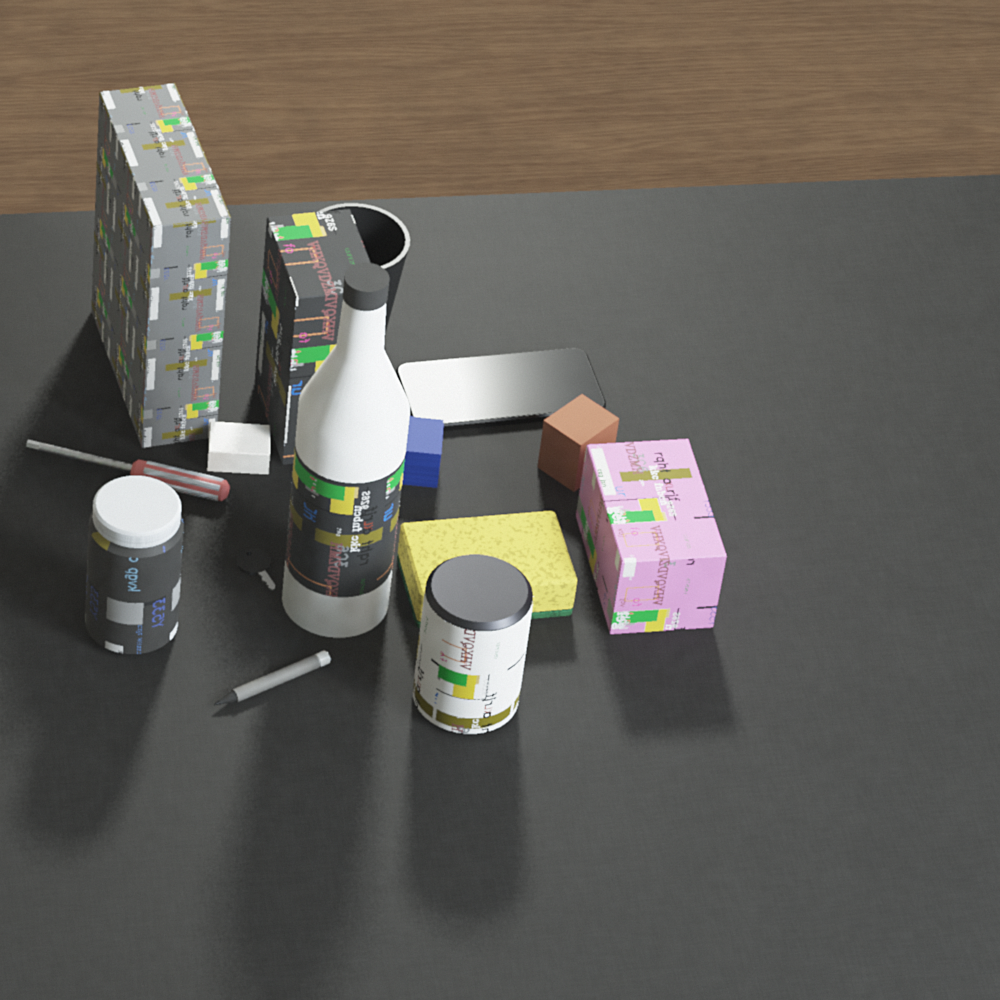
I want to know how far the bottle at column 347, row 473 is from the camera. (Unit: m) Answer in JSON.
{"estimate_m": 2.68}
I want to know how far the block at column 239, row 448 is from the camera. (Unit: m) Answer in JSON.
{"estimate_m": 2.89}
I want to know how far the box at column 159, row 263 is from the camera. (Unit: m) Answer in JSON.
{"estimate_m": 2.79}
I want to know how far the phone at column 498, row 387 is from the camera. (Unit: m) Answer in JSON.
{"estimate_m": 2.99}
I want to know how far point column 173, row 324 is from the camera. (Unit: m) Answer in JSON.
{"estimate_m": 2.84}
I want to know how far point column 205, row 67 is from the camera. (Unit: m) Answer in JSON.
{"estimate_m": 4.66}
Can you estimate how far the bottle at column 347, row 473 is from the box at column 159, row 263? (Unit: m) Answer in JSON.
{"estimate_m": 0.23}
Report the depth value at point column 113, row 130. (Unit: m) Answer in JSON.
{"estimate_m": 2.85}
